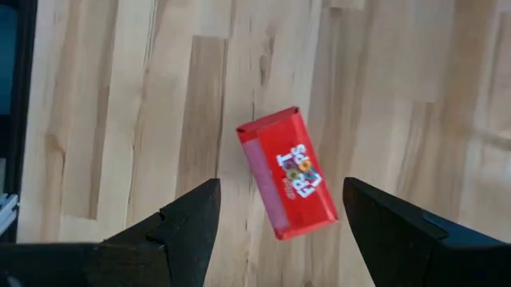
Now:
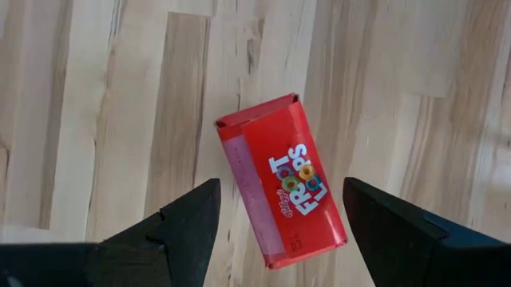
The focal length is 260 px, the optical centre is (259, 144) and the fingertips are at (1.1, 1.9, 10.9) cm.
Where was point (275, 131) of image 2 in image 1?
[281, 134]
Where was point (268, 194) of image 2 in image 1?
[276, 181]
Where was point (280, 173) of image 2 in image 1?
[285, 166]
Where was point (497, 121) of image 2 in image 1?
[483, 123]
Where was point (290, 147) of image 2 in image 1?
[292, 147]
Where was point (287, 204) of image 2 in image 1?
[290, 189]
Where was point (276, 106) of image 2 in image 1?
[282, 116]
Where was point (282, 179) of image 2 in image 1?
[286, 171]
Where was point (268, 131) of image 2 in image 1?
[276, 135]
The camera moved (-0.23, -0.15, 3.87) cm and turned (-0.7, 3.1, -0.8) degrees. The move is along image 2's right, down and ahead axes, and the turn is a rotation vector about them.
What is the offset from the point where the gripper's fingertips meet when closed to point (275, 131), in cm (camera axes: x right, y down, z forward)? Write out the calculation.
Same point in image 1: (281, 134)
Lens distortion: small
Without the rotation = (281, 134) rotated by (0.7, -3.1, 0.8) degrees = (267, 131)
Parallax in x = 267 − 275 = -8 px, too small to triangulate
Depth by eye ≈ 11.0 cm
Right of the camera = (x − centre x) × depth / focal length = (275 − 259) × 11.0 / 260 = 0.7 cm
Down from the camera = (y − centre y) × depth / focal length = (131 − 144) × 11.0 / 260 = -0.6 cm
Offset = (right, down, depth) − fingertips = (0.7, -0.6, 11.0) − (1.1, 1.9, 10.9) = (-0.4, -2.5, 0.1) cm
If I closed now, would that point be between the fingertips? no
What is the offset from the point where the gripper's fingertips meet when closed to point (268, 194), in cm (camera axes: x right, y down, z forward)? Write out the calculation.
Same point in image 1: (276, 181)
Lens distortion: small
Without the rotation = (276, 181) rotated by (0.7, -3.1, 0.8) degrees = (261, 178)
Parallax in y = 178 − 194 = -16 px
Pixels from centre = 178 − 144 = 34 px
Depth = (focal length × move down − pixels from centre × move ahead) / parallax = (260 × (-0.15) − 34 × 3.87) / (-16) = (-39 − 131.58) / (-16) = -170.58 / (-16) = 10.7 cm
Right of the camera = (x − centre x) × depth / focal length = (268 − 259) × 10.7 / 260 = 0.4 cm
Down from the camera = (y − centre y) × depth / focal length = (194 − 144) × 10.7 / 260 = 2.1 cm
Offset = (right, down, depth) − fingertips = (0.4, 2.1, 10.7) − (1.1, 1.9, 10.9) = (-0.7, 0.2, -0.2) cm
If I closed now, would that point be between the fingertips? yes
